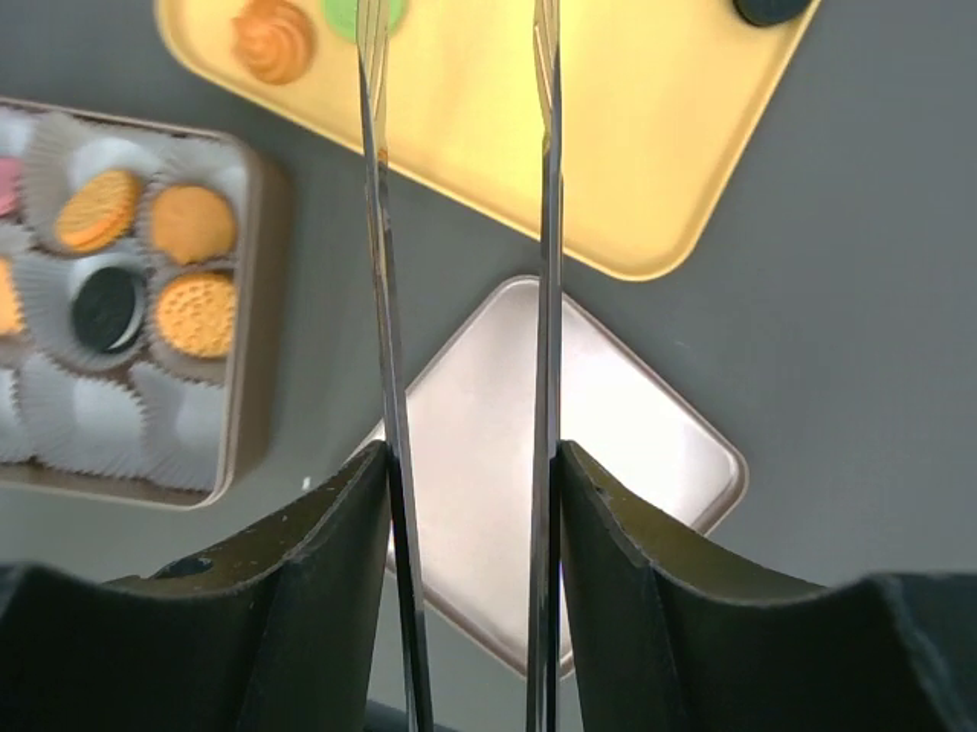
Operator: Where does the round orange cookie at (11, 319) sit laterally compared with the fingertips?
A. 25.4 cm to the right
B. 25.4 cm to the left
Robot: B
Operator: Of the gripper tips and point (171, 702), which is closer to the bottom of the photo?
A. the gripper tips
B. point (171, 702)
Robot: B
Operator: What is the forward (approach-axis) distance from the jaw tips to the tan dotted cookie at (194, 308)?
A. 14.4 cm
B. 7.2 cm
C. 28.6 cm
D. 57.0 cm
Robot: A
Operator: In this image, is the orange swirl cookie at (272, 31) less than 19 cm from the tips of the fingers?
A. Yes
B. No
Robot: B
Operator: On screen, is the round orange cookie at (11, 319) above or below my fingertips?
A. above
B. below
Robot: A
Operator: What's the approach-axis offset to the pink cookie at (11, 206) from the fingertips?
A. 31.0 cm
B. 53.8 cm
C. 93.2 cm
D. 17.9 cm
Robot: D
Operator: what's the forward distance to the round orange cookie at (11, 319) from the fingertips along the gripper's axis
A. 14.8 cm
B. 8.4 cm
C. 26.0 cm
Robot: A
